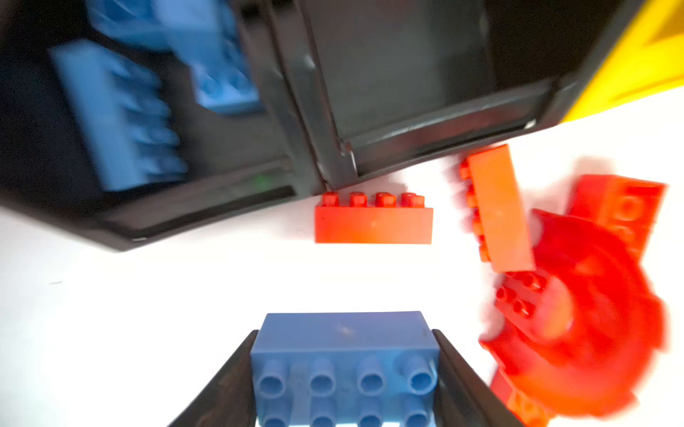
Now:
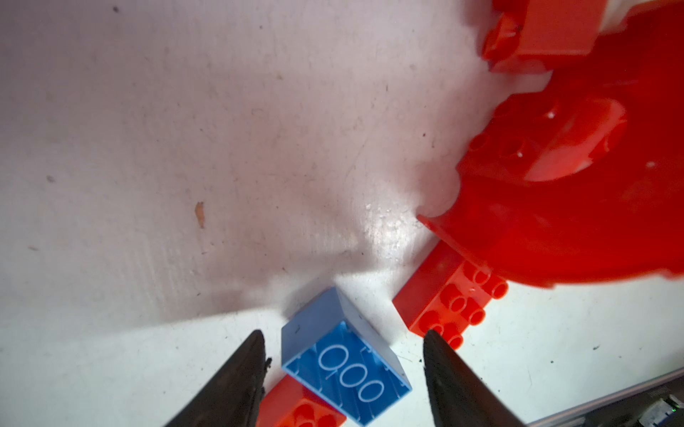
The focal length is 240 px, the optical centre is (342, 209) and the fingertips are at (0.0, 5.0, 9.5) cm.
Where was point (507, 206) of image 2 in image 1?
[529, 347]
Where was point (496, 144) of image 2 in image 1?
[510, 300]
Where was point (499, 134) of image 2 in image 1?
[511, 290]
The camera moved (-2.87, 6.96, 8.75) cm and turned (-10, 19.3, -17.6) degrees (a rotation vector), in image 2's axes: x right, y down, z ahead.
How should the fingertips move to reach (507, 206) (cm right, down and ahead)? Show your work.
In image 1: (529, 347)
Lens distortion: small
With the camera's turn undone = (529, 347) rotated by (10, -19.3, 17.6) degrees = (383, 309)
Parallax in x = 383 - 507 = -124 px
Pixels from centre = 383 - 342 = 41 px
Depth = (focal length · move right - pixels from centre · move ahead) / parallax = (240 · (-2.87) - 41 · 8.75) / (-124) = (-688.8 - 358.75) / (-124) = -1047.55 / (-124) = 8.4 cm
Right of the camera = (x - centre x) · depth / focal length = (507 - 342) · 8.4 / 240 = 5.8 cm
Down from the camera = (y - centre y) · depth / focal length = (206 - 209) · 8.4 / 240 = -0.1 cm
From the fingertips = (right, down, depth) - fingertips = (5.8, -0.1, 8.4) - (0.0, 5.0, 9.5) = (5.8, -5.1, -1.1) cm
Between the fingers? no
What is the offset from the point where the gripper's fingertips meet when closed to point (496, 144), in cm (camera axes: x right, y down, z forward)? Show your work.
In image 1: (510, 300)
Lens distortion: small, but non-square pixels can throw off triangulation
Depth ≈ 9.6 cm
Right of the camera = (x - centre x) · depth / focal length = (496 - 342) · 9.6 / 240 = 6.2 cm
Down from the camera = (y - centre y) · depth / focal length = (144 - 209) · 9.6 / 240 = -2.6 cm
From the fingertips = (right, down, depth) - fingertips = (6.2, -2.6, 9.6) - (0.0, 5.0, 9.5) = (6.2, -7.6, 0.1) cm
Between the fingers? no
